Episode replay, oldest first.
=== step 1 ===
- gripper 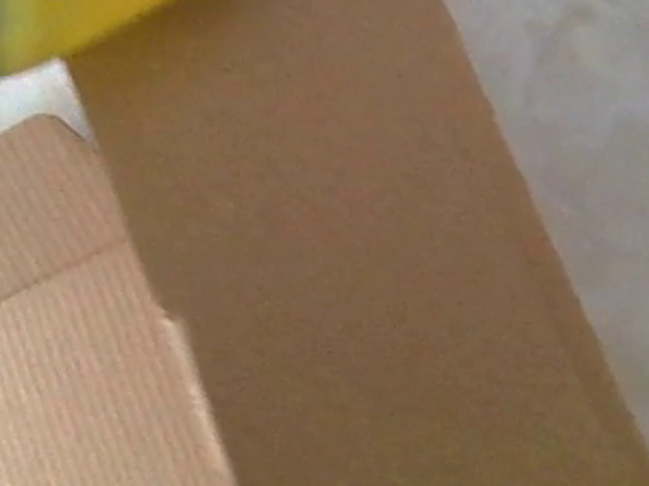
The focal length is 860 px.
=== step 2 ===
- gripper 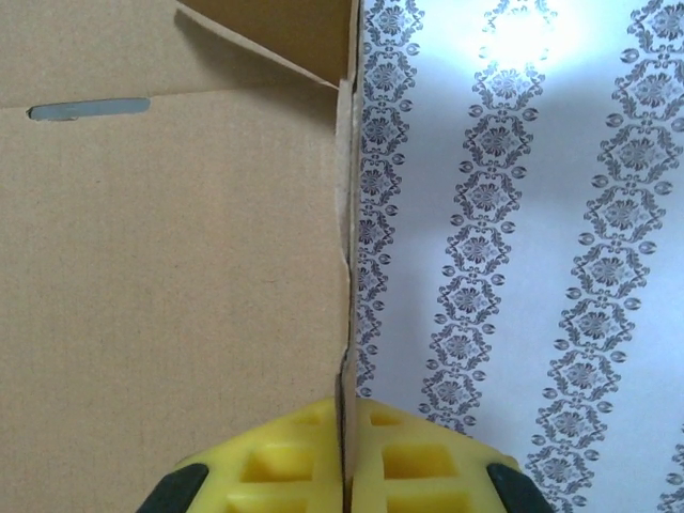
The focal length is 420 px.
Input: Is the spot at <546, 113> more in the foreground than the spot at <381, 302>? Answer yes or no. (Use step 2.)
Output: Yes
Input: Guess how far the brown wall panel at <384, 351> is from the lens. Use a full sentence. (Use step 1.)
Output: Looking through the camera, the brown wall panel at <384, 351> is about 10.3 centimetres away.
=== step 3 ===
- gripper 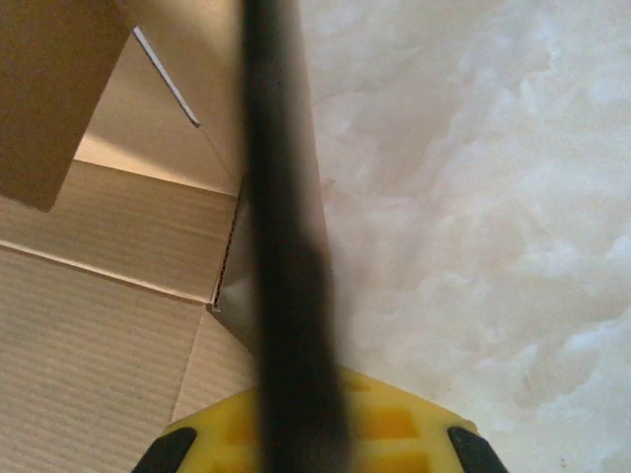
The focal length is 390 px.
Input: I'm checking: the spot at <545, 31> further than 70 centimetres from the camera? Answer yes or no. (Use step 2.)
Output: No
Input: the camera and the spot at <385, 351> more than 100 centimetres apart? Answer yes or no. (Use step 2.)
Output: No
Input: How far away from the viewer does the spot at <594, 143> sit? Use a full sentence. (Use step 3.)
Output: Relative to the camera, the spot at <594, 143> sits at a depth of 14.7 centimetres.
